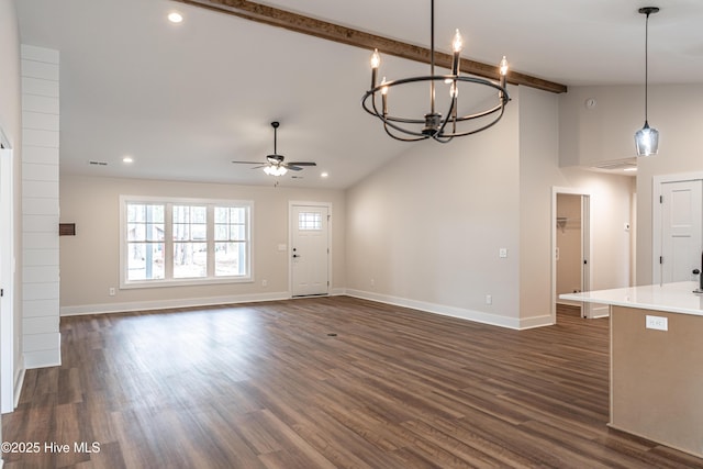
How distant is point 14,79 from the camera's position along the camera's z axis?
4.05m

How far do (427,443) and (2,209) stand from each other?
352cm

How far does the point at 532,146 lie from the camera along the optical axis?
674 centimetres

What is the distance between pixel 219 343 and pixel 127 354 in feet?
3.38

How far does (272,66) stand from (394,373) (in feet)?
12.4

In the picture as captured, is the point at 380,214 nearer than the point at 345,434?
No

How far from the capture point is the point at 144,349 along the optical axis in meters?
5.52

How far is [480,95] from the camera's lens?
6.97 m

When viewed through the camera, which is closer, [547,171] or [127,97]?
[127,97]

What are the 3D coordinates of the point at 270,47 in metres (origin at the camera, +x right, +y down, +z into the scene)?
(-0.90, -2.09, 5.25)

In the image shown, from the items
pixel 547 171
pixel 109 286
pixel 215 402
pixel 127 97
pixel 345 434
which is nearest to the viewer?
pixel 345 434

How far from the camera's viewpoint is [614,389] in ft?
10.7

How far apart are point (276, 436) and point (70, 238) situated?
669 cm

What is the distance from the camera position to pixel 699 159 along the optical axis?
5.59 meters

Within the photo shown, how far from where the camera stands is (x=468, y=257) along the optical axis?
7.38 metres

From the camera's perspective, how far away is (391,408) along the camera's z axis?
11.9 ft

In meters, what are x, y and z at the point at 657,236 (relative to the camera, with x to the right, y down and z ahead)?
(3.88, 0.03, 5.96)

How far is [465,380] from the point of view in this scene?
4.30 meters

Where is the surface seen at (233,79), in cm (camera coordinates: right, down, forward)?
(-145, -190, 576)

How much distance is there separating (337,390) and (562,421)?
1.77 meters

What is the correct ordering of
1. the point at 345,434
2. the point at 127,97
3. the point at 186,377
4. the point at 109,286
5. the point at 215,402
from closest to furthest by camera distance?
the point at 345,434
the point at 215,402
the point at 186,377
the point at 127,97
the point at 109,286

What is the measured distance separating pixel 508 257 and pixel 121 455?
542 cm

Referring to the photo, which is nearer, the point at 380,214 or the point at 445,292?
the point at 445,292
